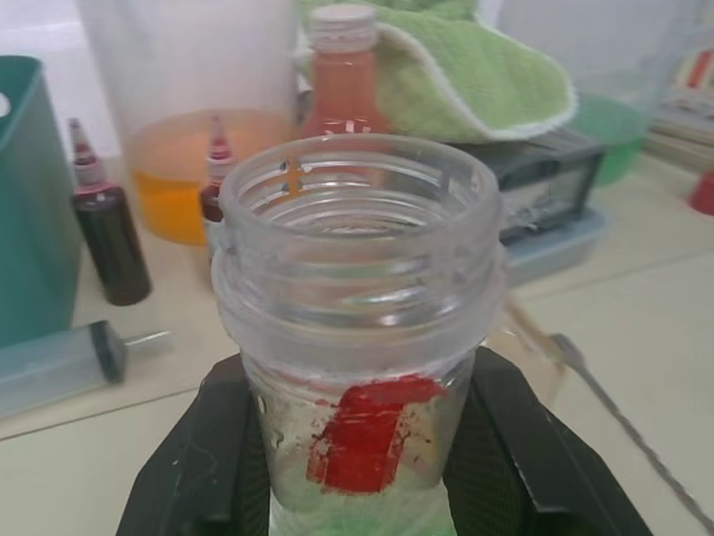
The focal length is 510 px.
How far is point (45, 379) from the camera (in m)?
0.311
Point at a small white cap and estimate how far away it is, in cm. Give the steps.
Pixel: (342, 29)
Edges: (310, 28), (376, 28)
Span in pixels = 376 - 310 = 66 px
True span ≈ 3.9 cm
Depth = focal length × true span / span in pixels = 510 × 3.9 / 66 = 30.1 cm
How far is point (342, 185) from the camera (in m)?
0.078
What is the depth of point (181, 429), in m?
0.068
